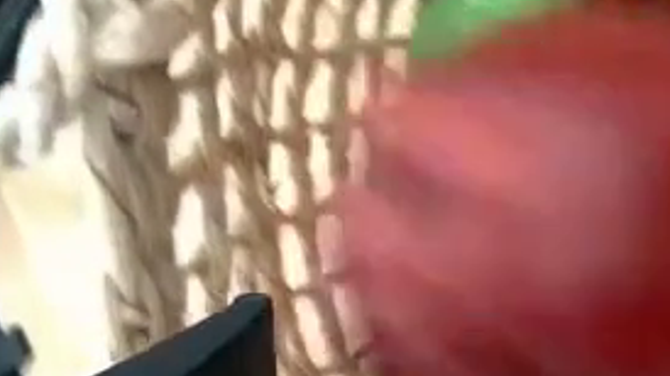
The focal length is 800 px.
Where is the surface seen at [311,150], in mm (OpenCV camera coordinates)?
(-7, -13, 282)

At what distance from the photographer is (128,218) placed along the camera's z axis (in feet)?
0.57

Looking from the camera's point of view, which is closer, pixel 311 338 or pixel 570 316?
pixel 570 316

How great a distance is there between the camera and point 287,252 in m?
0.27

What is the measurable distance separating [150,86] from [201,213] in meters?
0.04

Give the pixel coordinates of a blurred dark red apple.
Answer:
(590,235)

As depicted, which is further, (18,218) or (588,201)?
(18,218)

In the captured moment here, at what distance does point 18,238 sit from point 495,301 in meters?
0.53

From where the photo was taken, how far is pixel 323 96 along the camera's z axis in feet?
0.93

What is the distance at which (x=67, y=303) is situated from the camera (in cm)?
55.2

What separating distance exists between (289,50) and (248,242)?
0.216 feet

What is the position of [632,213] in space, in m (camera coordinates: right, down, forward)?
(0.045, 0.004, 0.116)

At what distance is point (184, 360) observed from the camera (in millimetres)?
88

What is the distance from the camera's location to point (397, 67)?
1.004ft

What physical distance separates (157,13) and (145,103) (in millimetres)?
20

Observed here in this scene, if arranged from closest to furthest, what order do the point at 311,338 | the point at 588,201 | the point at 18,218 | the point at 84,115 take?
the point at 588,201
the point at 84,115
the point at 311,338
the point at 18,218

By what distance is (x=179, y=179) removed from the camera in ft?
0.64

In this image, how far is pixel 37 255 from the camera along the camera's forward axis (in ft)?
1.90
